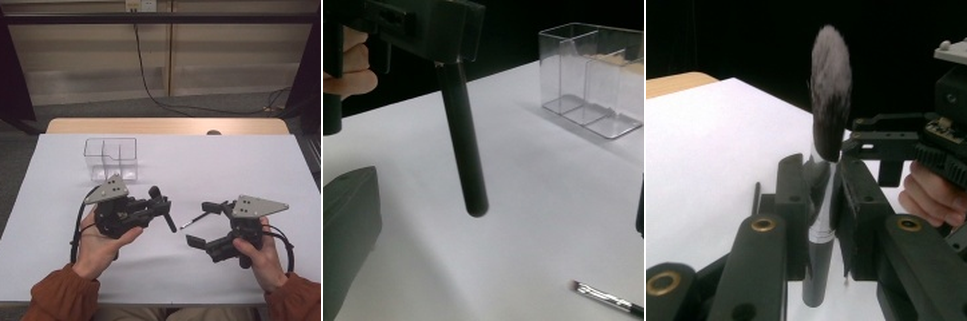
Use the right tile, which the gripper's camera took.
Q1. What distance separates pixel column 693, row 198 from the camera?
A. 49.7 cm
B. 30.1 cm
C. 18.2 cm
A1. B

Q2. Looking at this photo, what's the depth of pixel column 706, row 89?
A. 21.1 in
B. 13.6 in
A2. A

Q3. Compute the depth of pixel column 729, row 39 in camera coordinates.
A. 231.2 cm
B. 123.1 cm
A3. B

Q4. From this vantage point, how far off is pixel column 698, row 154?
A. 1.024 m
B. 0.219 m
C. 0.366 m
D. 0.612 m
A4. C

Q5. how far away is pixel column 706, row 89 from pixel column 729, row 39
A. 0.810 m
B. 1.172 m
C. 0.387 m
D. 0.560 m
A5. A

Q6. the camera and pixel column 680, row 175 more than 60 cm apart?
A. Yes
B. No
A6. B

